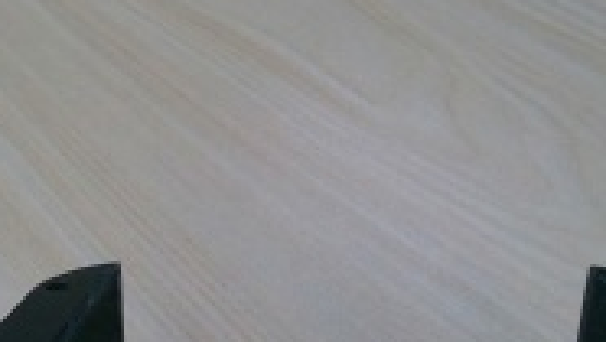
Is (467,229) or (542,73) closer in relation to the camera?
(467,229)

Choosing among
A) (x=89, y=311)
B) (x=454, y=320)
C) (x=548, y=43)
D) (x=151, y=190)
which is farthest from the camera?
(x=548, y=43)

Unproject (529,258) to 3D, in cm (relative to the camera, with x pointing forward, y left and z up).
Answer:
(16.4, -5.2, -2.1)

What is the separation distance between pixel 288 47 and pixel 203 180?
0.187ft

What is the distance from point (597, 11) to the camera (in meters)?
0.223

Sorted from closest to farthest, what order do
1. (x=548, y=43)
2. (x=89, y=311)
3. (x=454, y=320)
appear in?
(x=89, y=311)
(x=454, y=320)
(x=548, y=43)

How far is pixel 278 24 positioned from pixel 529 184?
9.5cm

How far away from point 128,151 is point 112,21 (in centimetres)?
6.2

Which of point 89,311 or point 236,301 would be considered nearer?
point 89,311

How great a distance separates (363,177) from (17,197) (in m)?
0.092

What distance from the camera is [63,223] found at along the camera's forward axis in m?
0.181

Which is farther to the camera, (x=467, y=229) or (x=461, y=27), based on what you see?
(x=461, y=27)

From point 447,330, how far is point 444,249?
22 millimetres

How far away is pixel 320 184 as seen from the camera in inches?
7.25

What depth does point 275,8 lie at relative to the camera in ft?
0.774

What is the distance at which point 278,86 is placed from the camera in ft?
0.690

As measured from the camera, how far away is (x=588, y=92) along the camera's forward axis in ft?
0.655

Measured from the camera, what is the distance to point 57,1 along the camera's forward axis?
24.8cm

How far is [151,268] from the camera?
169 millimetres

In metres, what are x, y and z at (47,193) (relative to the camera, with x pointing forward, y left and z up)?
(0.188, 0.069, -0.006)

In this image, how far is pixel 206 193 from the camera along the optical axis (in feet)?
0.605

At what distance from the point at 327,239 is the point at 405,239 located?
19 mm

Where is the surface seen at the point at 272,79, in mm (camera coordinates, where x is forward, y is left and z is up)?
(212, 9, 26)
